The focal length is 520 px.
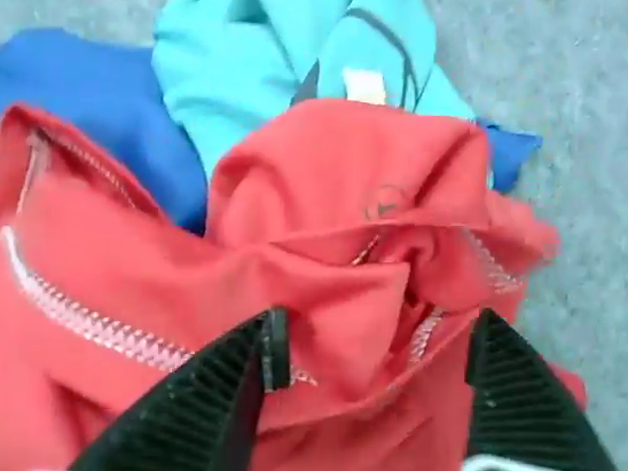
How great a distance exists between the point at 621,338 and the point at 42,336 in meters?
0.240

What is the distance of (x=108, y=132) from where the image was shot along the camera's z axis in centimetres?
20.0

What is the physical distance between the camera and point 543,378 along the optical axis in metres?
0.098

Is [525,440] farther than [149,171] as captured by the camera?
No

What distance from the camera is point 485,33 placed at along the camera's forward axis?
0.826 feet

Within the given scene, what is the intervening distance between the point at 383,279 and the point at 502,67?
164 mm

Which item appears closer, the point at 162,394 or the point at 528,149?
the point at 162,394

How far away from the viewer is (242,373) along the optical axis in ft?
0.359

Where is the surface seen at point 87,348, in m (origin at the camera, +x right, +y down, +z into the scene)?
(-0.066, 0.033, 0.152)

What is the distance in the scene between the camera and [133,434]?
86mm

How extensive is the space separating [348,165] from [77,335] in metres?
0.094

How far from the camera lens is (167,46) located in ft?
0.681

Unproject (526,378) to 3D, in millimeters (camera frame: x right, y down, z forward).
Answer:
(40, 27, 98)

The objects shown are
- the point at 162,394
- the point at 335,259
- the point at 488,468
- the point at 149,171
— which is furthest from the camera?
the point at 149,171

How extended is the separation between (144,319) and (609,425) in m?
0.212

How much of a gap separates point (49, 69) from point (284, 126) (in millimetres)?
113

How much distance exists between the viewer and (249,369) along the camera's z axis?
109mm

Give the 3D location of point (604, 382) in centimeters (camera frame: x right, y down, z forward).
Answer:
(13.3, 6.7, 24.0)

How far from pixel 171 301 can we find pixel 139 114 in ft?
0.295

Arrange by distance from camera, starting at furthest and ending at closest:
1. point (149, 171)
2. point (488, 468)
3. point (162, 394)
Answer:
point (149, 171), point (162, 394), point (488, 468)

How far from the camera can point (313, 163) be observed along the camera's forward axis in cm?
15.1

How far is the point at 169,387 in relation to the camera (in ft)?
0.323

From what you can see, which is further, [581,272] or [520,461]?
[581,272]
